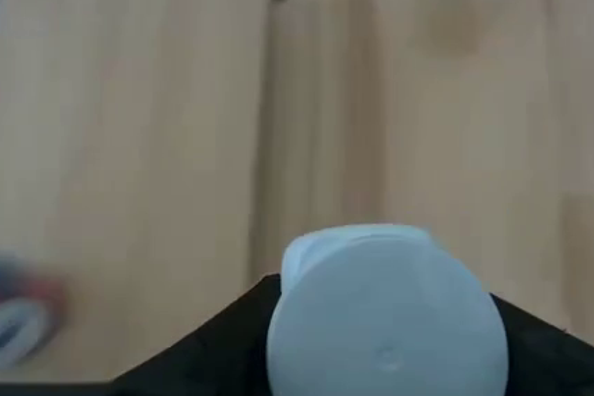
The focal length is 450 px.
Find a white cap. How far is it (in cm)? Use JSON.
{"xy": [389, 346], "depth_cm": 7.1}
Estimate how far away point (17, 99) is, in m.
0.291
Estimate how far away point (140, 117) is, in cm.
27.8
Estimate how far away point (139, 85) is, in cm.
28.4
